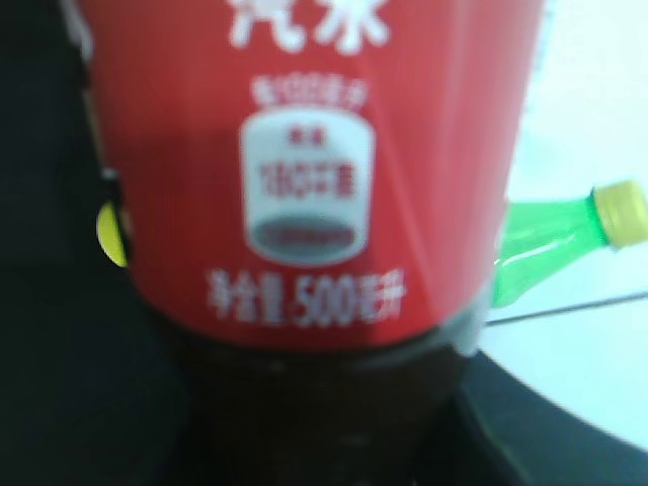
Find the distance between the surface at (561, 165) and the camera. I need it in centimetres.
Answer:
39.9 cm.
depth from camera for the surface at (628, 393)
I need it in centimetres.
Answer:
39.5 cm.
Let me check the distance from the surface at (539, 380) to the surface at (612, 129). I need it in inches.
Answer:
8.7 in.
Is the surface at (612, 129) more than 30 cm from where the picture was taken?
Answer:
Yes.
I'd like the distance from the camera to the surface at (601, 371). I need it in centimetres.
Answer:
40.6 cm.
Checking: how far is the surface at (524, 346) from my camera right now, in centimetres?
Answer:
44.6 cm.
